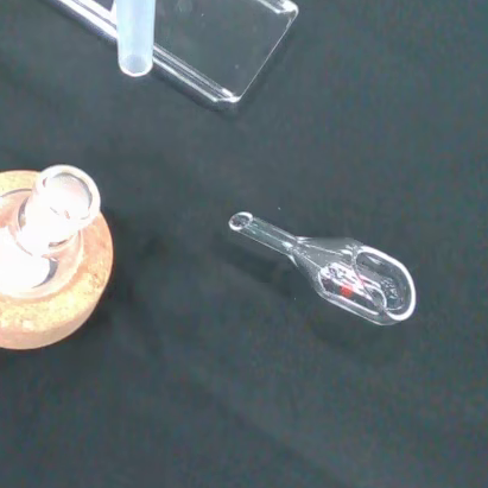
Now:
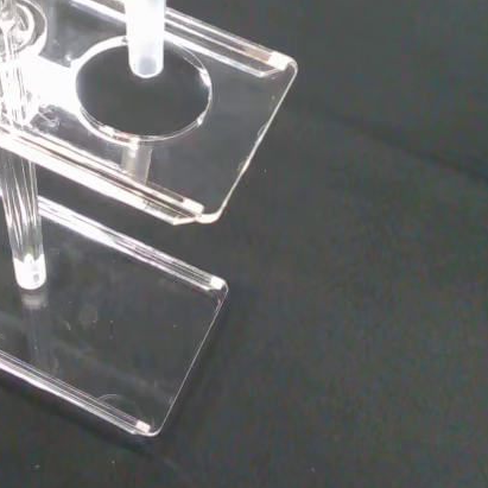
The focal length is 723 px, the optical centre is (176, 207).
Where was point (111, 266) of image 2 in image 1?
out of view
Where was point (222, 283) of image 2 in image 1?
[293, 7]
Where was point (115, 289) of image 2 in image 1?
out of view
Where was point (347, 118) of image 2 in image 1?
out of view
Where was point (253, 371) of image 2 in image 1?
[312, 78]
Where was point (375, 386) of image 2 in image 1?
[405, 109]
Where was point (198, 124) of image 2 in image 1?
out of view
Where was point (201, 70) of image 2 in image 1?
out of view
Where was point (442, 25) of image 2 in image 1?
out of view
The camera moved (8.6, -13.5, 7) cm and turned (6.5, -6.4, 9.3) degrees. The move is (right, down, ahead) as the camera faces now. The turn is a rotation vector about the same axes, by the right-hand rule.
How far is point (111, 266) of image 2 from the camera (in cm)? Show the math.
Same point in image 1: out of view, so can't triangulate
Estimated depth ≈ 41.2 cm
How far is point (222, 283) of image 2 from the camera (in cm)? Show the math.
Same point in image 1: (293, 7)
Lens distortion: small
With the camera's turn undone = (293, 7) rotated by (-6.5, 6.4, -9.3) degrees = (346, 67)
Disparity in y = 67 - 283 = -216 px
Pixels from centre = 67 - 207 = -140 px
Depth = (focal length * move down - pixels from centre * move ahead) / disparity = (723 * (-13.5) - (-140) * 7) / (-216) = (-9760.5 - (-980)) / (-216) = -8780.5 / (-216) = 40.7 cm
